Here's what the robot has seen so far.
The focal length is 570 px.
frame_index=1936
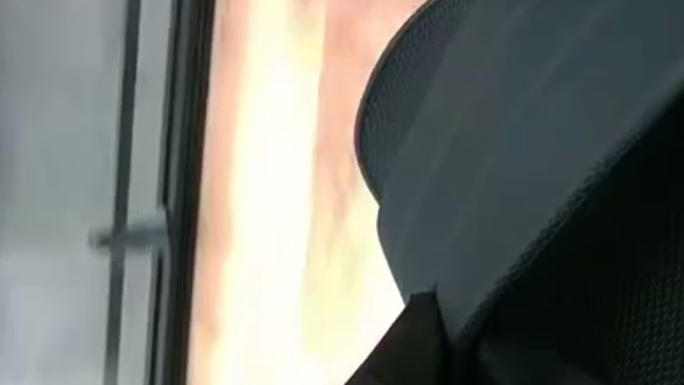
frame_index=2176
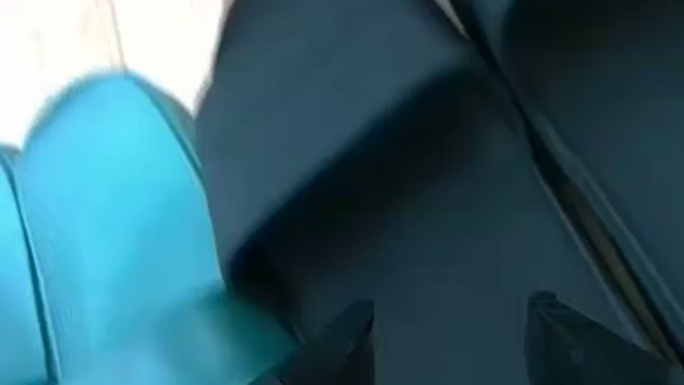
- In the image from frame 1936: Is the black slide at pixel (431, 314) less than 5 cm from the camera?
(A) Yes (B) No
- (B) No
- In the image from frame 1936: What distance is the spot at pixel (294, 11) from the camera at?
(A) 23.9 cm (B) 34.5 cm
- (B) 34.5 cm
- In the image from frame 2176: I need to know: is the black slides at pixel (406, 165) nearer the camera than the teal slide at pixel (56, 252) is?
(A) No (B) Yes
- (B) Yes
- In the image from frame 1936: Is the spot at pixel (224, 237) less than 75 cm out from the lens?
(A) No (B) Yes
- (B) Yes
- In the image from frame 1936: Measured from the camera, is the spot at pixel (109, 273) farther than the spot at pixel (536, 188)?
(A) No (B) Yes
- (B) Yes
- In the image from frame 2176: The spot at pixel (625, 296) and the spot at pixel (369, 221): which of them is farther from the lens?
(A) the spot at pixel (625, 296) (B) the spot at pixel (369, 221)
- (B) the spot at pixel (369, 221)
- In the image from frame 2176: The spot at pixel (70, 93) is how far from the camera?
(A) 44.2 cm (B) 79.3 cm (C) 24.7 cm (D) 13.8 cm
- (C) 24.7 cm
